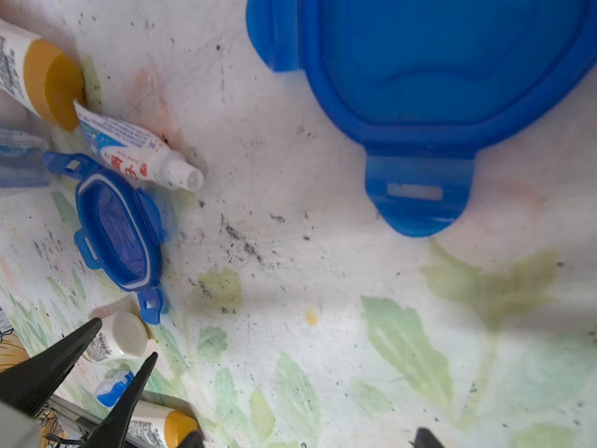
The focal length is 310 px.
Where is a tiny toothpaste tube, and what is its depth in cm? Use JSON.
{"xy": [133, 150], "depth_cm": 16.8}
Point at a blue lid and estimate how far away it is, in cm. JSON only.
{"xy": [120, 236], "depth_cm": 22.7}
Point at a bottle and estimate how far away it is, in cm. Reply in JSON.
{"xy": [30, 68], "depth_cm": 17.8}
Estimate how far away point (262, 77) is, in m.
0.126
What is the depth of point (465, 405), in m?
0.130
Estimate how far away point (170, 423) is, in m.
0.271
